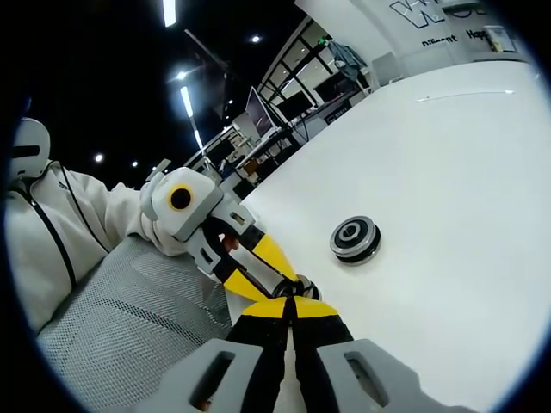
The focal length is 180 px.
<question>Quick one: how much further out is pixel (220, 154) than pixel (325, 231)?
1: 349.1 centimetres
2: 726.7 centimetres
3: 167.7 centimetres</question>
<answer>1</answer>
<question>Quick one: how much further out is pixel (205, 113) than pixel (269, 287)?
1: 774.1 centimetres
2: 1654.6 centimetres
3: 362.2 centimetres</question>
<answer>3</answer>
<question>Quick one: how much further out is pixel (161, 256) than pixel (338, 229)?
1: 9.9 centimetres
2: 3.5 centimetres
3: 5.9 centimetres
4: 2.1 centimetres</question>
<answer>1</answer>
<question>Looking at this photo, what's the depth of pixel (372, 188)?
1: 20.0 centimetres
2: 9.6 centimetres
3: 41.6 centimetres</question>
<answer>1</answer>
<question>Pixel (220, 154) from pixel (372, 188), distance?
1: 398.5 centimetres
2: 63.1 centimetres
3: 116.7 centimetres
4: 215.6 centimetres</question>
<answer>1</answer>
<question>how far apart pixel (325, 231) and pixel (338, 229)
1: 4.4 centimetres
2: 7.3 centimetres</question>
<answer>1</answer>
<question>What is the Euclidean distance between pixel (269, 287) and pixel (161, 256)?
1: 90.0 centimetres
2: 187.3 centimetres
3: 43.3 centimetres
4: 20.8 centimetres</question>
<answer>4</answer>
